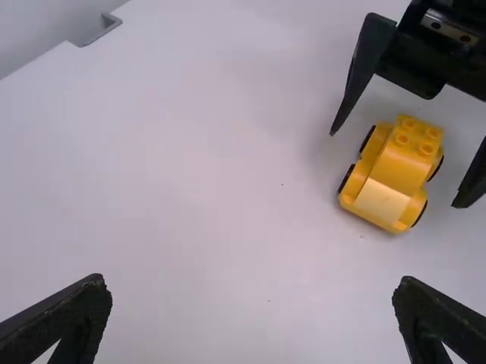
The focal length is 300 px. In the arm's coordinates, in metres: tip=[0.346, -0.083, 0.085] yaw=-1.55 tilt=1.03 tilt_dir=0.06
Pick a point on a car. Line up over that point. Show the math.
Car: pixel (392, 171)
Going straight down, the gripper lands at: (262, 334)
Offset right in the picture ≈ 0.095 m
Offset up in the picture ≈ 0.096 m
Picture right, in the arm's axes = (cos(yaw), sin(yaw)) = (cos(-1.55), sin(-1.55)) = (0.021, -1.000)
Picture up, in the arm's axes = (-sin(yaw), cos(yaw)) = (1.000, 0.021)
Move = offset right × picture right + offset up × picture up = 0.095 × (0.021, -1.000) + 0.096 × (1.000, 0.021) = (0.098, -0.093) m
Goal = tip + move = (0.346, -0.083) + (0.098, -0.093) = (0.444, -0.176) m
Distance to move = √(0.098² + (-0.093)²) = 0.135 m
Lined up to begin with (within 0.02 m)? 0.135 ≥ 0.02, so no
